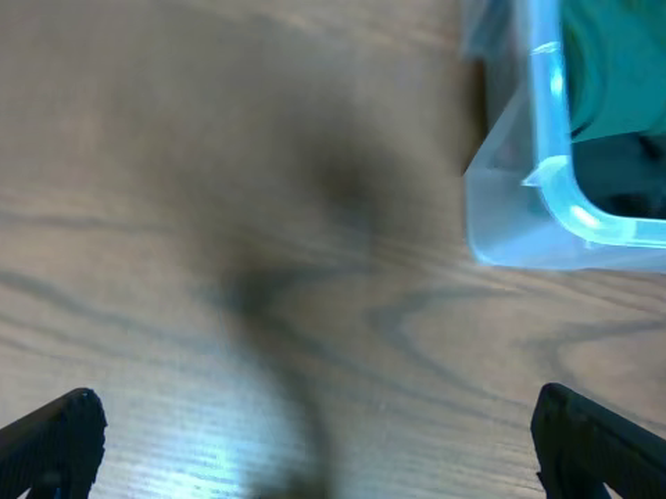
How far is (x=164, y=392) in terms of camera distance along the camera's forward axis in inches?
10.80

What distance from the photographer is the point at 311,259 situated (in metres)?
0.31

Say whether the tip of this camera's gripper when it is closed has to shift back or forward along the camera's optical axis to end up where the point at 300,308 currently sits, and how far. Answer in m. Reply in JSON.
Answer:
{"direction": "forward", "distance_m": 0.203}

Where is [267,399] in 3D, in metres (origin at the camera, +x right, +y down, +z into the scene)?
(-0.042, 0.095, 0.281)

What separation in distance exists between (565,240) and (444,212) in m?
0.11

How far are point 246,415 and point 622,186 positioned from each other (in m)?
0.25

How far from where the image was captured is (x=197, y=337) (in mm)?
285

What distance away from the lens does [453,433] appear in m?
0.29

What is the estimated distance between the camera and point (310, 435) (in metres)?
0.28

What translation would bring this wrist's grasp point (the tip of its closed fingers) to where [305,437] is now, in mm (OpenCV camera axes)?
(-11, 82, 183)

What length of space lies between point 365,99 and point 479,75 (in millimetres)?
95

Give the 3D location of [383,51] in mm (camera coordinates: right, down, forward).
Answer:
(39, -156, 357)

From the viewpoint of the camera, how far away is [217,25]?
0.35 meters

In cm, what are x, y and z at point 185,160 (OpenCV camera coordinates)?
(-10.5, -6.4, 31.5)

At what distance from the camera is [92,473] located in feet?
0.29

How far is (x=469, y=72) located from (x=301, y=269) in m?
0.21

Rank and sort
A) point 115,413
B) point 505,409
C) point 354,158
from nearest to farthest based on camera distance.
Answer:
1. point 115,413
2. point 505,409
3. point 354,158

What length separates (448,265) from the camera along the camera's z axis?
31.7cm

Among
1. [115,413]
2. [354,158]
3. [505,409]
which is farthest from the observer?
[354,158]

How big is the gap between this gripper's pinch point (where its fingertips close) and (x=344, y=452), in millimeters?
205

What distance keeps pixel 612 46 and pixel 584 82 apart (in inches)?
0.79

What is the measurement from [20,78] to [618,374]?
1.545ft

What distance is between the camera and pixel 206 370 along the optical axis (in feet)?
0.92

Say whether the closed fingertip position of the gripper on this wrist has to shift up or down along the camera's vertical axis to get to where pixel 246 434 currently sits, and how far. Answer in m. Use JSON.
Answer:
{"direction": "down", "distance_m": 0.080}

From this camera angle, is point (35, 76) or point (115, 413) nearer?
point (115, 413)

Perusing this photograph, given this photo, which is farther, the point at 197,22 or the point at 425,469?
the point at 197,22
